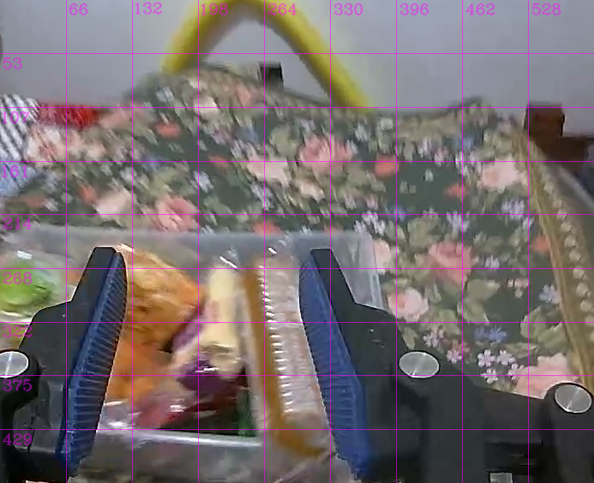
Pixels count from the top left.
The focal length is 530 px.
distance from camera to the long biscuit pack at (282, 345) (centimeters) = 25.4
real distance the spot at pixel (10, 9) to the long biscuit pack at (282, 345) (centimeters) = 165.4
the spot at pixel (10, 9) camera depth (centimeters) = 140.0
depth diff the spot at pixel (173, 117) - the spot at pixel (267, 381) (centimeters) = 38.1
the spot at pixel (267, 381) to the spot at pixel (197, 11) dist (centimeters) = 132.2
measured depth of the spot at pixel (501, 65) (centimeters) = 137.8
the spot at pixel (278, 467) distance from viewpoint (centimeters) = 27.7
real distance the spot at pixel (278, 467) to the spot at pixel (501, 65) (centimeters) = 138.9
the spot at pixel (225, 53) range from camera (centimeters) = 144.3
